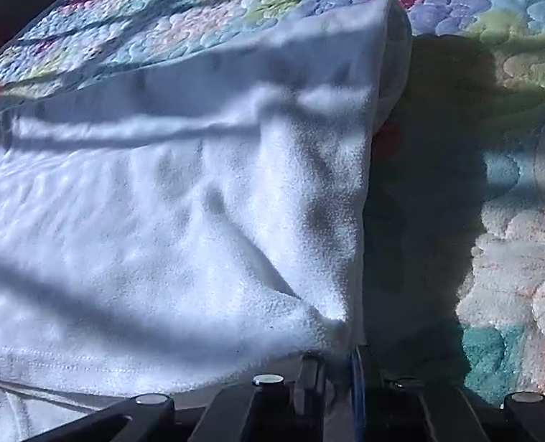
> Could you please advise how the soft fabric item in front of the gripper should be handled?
Please pinch a fold of it gently and lift slowly so that it doesn't drag or bunch up the bedding underneath.
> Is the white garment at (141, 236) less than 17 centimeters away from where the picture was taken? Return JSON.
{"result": false}
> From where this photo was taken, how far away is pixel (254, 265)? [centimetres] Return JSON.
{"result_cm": 23}
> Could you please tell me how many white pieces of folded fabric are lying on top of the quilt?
Just one
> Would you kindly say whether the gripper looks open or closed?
It looks closed.
